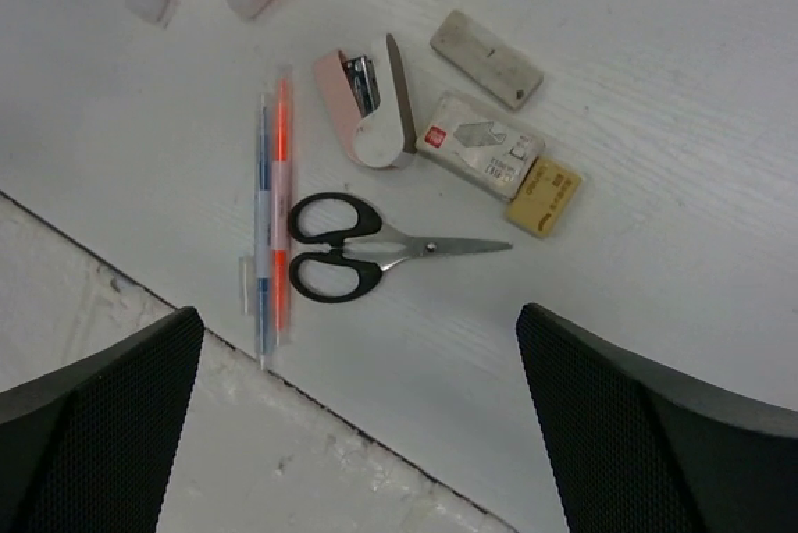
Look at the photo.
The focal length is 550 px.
If the left and right halves of the photo were swapped, would the blue pen at 259,247 end up in the left half?
No.
To pass between the eraser at 485,60 and the orange-red pen at 281,163 without going around either, which side of the eraser at 485,60 should the fingers skim past, left or right?
Left.
Suppose someone exchanges the positions of the orange-red pen at 281,163 and the eraser at 485,60; where would the orange-red pen at 281,163 sit relative to the eraser at 485,60 in the photo, left or right?
Right.
Trimming the image from the top edge downward, which of the scissors at 367,247 or the stapler at 366,109 stays visible longer?
The scissors.
